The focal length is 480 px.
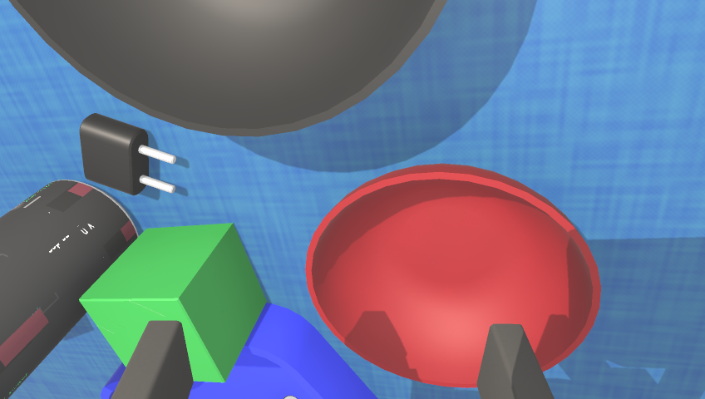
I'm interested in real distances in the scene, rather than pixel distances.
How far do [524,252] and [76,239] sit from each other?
0.740 feet

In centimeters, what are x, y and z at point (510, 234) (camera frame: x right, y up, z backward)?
(7.5, -1.7, -22.8)

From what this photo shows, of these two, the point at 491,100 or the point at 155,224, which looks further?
the point at 155,224

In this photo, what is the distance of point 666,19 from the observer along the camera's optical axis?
169 mm

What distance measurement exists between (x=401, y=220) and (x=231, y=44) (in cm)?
11.3

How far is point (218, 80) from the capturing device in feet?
0.61

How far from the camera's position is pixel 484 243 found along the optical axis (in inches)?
9.23

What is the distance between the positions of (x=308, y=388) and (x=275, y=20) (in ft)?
0.67

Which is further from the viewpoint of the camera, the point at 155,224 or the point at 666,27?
the point at 155,224

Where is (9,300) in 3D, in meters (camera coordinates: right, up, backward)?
(-0.152, -0.045, -0.213)

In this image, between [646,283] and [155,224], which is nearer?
[646,283]

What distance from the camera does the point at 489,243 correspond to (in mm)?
234

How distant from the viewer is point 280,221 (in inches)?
10.28

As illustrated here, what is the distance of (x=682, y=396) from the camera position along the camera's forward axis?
266mm

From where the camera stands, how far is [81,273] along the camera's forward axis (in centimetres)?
24.6

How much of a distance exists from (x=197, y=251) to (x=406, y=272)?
0.11m

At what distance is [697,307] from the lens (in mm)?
232
